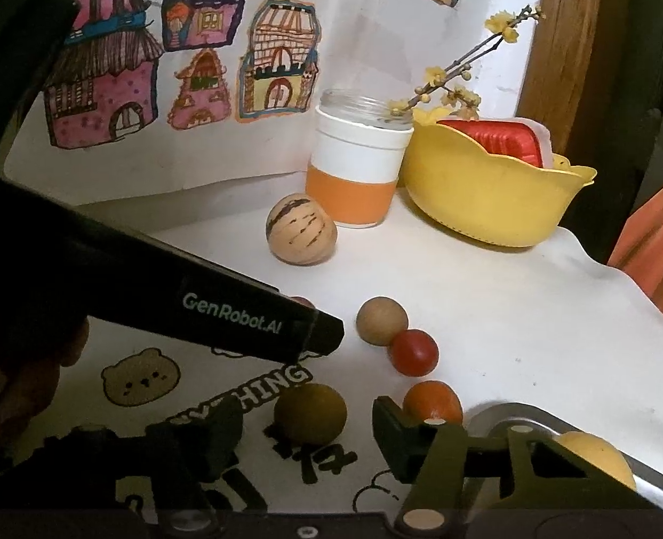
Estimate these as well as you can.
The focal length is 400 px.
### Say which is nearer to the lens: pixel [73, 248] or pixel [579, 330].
pixel [73, 248]

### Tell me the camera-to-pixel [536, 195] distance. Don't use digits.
thirty centimetres

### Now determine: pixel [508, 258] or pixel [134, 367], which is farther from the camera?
pixel [508, 258]

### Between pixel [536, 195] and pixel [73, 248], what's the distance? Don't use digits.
thirty-three centimetres

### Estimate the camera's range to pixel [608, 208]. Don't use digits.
fifty-seven centimetres

